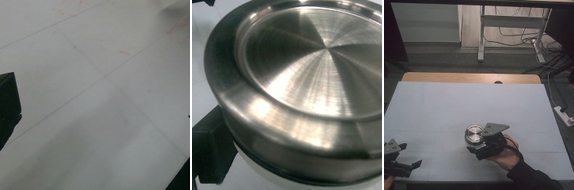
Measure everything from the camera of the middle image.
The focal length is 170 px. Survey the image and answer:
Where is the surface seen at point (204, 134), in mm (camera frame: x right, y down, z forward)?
(-31, 15, 66)

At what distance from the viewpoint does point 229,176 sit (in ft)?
0.555

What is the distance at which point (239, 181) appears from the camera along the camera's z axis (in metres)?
0.166

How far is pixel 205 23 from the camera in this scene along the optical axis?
344 millimetres

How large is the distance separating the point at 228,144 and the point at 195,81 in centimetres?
20.4

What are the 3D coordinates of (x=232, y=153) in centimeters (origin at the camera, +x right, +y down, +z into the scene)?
(-2.6, 2.8, 8.3)

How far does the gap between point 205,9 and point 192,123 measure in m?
0.285

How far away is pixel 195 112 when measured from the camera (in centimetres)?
21.8

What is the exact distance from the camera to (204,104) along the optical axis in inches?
8.85

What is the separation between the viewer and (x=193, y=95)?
234 mm

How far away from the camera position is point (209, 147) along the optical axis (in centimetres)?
6.7

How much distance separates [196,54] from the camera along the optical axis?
28.7 cm

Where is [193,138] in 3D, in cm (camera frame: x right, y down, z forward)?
(-3.5, 1.6, 6.6)

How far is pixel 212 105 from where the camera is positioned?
0.728 feet
